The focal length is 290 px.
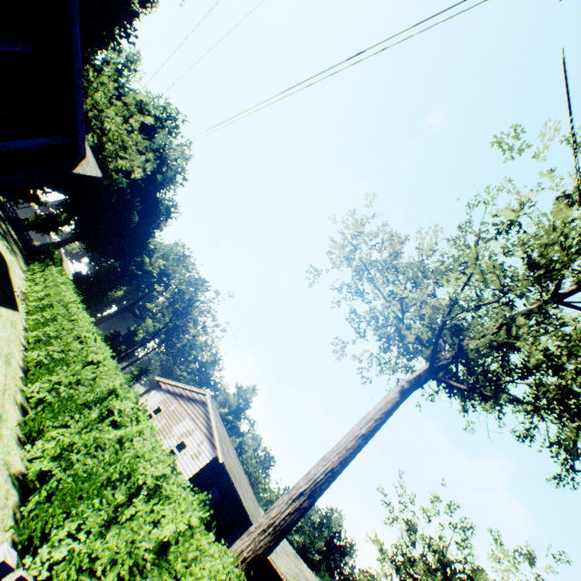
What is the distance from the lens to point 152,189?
5962 centimetres

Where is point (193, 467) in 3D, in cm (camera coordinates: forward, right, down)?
(1802, -600, 1095)

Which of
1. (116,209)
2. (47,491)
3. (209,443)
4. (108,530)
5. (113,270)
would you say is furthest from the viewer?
(113,270)

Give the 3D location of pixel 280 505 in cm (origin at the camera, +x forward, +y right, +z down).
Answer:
(656, -24, 485)

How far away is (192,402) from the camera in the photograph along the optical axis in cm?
2327

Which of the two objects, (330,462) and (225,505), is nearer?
(330,462)

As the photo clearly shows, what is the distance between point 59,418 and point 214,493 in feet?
83.2

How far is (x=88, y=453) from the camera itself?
6.00 m

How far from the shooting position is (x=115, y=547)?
377 centimetres

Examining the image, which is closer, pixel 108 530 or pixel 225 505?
pixel 108 530

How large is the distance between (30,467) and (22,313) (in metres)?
11.5

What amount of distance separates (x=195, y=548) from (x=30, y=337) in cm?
1210

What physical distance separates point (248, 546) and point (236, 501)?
17.5m

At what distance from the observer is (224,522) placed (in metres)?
19.9

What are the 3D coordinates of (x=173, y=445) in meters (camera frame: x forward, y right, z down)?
(19.86, -7.97, 10.58)

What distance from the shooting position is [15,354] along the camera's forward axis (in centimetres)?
963

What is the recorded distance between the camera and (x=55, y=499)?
4.62 meters

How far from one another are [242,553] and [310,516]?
7666 cm

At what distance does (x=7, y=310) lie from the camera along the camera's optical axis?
11797 millimetres

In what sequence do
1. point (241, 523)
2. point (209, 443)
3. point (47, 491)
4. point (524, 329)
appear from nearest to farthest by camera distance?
point (47, 491) < point (524, 329) < point (209, 443) < point (241, 523)

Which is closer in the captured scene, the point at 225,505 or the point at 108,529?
the point at 108,529

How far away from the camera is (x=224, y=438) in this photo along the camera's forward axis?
21.8m

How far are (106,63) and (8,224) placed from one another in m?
42.4
